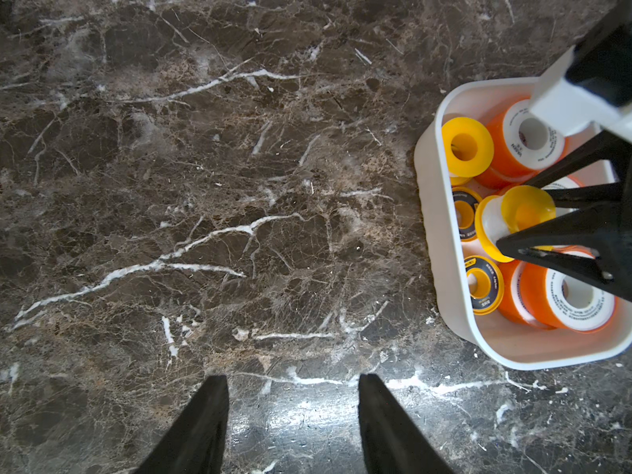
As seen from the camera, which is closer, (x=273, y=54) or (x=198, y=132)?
(x=198, y=132)

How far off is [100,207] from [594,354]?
0.480 m

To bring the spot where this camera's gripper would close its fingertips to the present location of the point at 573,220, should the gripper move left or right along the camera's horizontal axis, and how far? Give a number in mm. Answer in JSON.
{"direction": "right", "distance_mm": 167}

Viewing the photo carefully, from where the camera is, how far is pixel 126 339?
25.0cm

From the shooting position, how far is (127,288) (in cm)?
25.5

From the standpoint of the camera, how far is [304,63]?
0.315 meters

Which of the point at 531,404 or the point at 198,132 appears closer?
the point at 198,132

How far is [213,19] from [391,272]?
13.58 inches

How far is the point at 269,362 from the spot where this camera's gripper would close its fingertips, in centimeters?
19.2

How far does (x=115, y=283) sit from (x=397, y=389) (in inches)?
12.14

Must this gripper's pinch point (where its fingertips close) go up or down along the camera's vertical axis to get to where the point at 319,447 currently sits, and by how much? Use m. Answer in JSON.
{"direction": "down", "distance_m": 0.147}

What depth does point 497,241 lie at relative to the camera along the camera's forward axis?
236 mm

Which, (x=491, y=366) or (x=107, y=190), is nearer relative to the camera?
(x=107, y=190)

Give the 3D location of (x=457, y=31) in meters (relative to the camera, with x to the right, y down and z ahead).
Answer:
(0.176, -0.242, 0.352)

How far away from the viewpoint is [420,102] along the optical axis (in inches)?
13.07

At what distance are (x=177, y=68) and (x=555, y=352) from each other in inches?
18.34

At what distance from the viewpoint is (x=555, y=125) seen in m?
0.158

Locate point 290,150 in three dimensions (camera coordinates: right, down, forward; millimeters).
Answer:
(-30, -92, 299)

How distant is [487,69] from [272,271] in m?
0.353

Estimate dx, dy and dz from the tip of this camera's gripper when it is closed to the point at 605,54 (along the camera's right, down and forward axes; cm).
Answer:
(13.7, -12.7, 3.6)

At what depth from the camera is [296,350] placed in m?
0.274

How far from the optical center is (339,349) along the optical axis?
11.08 inches

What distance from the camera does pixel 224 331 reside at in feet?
0.870

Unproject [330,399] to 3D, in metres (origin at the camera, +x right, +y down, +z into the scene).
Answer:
(0.013, 0.155, 0.274)

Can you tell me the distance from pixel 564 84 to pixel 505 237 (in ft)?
0.385
